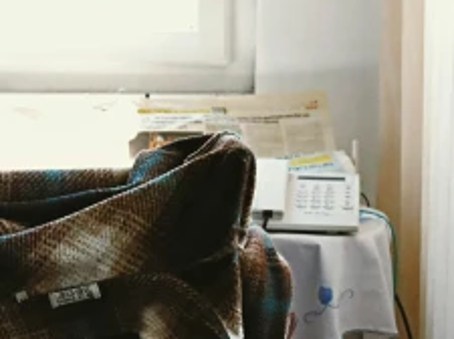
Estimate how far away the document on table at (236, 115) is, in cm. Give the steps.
Edges: (132, 137), (333, 133)
Real span ≈ 30.5 cm
Span in the image = √((333 − 132)² + (137 − 133)²) = 201 px
Focal length ≈ 1730 px
Distance = focal length × real span ÷ span in the image = 1730 × 30.5 ÷ 201 = 262.5 cm
